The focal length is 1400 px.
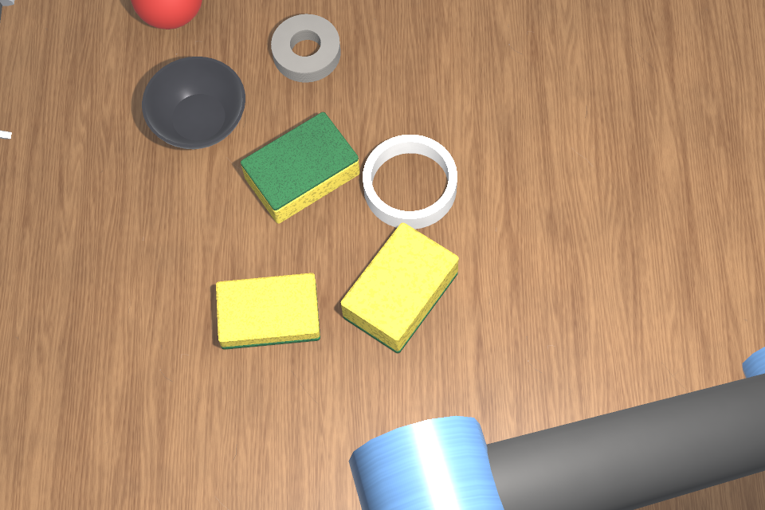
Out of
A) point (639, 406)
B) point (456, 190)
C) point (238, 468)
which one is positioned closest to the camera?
point (639, 406)

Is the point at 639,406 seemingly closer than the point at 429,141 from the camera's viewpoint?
Yes

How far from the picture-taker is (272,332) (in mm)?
1312

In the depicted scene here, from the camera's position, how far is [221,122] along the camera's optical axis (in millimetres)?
1426

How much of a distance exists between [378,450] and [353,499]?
0.36 metres

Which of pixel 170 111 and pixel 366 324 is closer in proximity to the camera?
pixel 366 324

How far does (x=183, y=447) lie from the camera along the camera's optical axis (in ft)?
4.25

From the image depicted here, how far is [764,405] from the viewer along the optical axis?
1041 millimetres

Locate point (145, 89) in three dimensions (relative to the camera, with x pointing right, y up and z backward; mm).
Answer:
(-238, 166, -1407)

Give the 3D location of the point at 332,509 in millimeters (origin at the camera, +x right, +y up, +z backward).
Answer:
(-45, -230, -1268)

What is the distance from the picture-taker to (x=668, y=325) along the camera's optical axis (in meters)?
1.33

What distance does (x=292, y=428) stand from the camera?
51.17 inches

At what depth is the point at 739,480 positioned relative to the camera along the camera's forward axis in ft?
4.16

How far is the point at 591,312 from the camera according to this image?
1336mm

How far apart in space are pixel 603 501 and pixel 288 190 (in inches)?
20.29

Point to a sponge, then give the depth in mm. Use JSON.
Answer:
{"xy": [267, 311], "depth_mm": 1321}

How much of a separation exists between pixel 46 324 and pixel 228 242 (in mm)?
191

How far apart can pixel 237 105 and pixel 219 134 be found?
0.113ft
